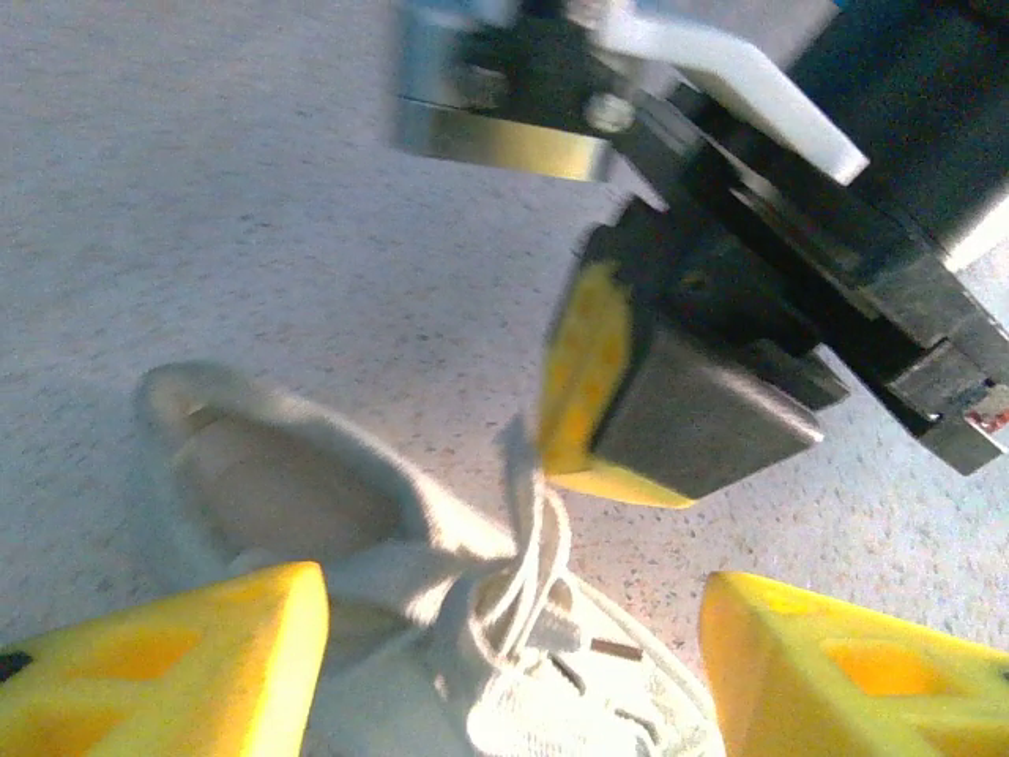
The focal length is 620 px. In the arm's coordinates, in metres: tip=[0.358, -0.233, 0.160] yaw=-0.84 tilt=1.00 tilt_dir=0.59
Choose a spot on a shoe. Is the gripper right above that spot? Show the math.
Shoe: pixel (470, 647)
Spot straight below the gripper: (463, 643)
Error right in the image ≈ 0.001 m
Error up in the image ≈ -0.001 m
Image right, in the arm's axes = (cos(yaw), sin(yaw)) = (cos(-0.84), sin(-0.84)) = (0.667, -0.745)
Image up, in the arm's axes = (-sin(yaw), cos(yaw)) = (0.745, 0.667)
Move = error right × image right + error up × image up = 0.001 × (0.667, -0.745) + (-0.001) × (0.745, 0.667) = (0.000, -0.001) m
Goal = tip + move = (0.358, -0.233) + (0.000, -0.001) = (0.358, -0.234) m
Distance to move = √(0.000² + (-0.001)²) = 0.001 m
Lined up (within 0.02 m)? 0.001 < 0.02, so yes
